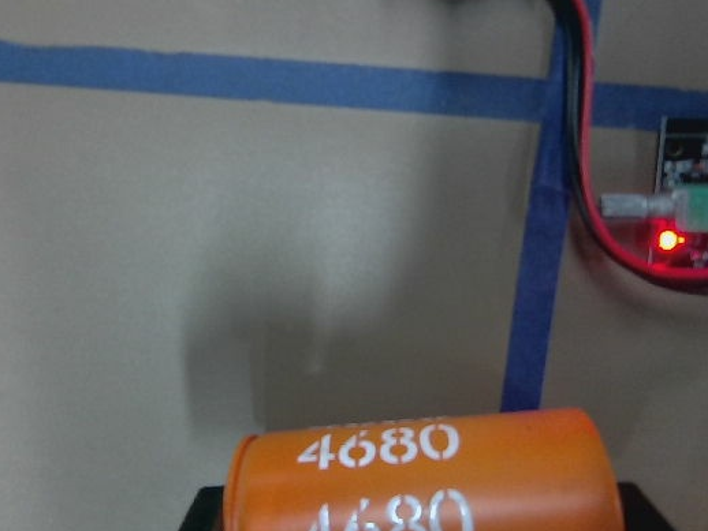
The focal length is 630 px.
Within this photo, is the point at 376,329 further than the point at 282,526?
Yes

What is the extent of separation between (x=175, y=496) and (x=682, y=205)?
0.481 feet

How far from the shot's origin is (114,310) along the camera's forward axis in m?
0.17

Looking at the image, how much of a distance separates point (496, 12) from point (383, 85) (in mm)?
30

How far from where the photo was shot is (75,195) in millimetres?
160

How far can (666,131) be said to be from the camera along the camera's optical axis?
0.14m

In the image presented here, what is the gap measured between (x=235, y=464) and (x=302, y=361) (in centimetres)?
3.9

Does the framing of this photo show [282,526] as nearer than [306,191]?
Yes

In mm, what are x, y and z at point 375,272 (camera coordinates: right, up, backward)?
(5, -2, -158)

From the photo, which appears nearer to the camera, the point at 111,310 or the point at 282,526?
the point at 282,526

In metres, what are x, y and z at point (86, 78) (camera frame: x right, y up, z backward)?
(-0.064, 0.045, -0.155)

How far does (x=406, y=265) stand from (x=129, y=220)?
0.231 feet

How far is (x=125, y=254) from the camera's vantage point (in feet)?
0.53

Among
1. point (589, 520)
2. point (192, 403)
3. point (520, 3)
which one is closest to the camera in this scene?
point (589, 520)

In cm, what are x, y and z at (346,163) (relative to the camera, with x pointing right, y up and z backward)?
(-0.2, 2.5, -15.4)

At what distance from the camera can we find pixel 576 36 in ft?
0.47

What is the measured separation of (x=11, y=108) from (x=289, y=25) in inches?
2.81

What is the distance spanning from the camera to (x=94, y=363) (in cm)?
16.7

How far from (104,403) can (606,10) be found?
15.8 cm

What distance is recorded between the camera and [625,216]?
0.14 metres

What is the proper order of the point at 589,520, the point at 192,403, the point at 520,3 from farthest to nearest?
the point at 192,403
the point at 520,3
the point at 589,520

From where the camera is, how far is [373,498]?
0.397 ft

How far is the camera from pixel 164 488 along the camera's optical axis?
17.2cm
